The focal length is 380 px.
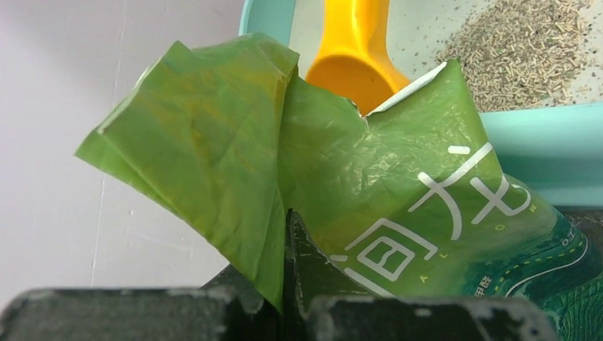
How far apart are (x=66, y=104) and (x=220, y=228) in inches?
20.34

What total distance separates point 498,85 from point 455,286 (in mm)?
224

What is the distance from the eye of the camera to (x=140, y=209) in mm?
518

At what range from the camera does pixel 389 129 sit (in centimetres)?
14.9

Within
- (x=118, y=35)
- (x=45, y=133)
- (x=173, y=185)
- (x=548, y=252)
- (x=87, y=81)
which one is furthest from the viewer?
(x=118, y=35)

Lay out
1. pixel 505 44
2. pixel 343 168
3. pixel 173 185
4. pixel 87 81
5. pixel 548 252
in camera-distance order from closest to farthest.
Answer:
pixel 173 185 < pixel 343 168 < pixel 548 252 < pixel 505 44 < pixel 87 81

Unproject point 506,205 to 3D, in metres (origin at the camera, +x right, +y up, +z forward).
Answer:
(0.078, -0.014, 0.148)

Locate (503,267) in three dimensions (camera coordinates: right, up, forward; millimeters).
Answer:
(91, -44, 175)

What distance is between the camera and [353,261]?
0.496 ft

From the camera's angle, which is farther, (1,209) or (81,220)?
(81,220)

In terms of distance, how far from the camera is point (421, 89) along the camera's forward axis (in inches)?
5.85

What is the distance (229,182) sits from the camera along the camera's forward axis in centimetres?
8.6

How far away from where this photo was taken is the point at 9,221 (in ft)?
1.39

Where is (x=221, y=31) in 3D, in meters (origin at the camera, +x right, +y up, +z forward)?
(-0.142, 0.247, 0.673)

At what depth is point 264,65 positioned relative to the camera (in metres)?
0.13

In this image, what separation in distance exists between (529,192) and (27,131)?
530 millimetres

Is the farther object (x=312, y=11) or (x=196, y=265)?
(x=196, y=265)

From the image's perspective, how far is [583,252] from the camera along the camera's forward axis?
0.18 metres

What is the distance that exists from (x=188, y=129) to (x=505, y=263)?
15.6cm

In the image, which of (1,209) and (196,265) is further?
(196,265)

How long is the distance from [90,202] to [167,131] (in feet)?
1.55

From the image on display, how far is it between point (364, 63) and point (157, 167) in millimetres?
139

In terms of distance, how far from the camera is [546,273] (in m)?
0.18
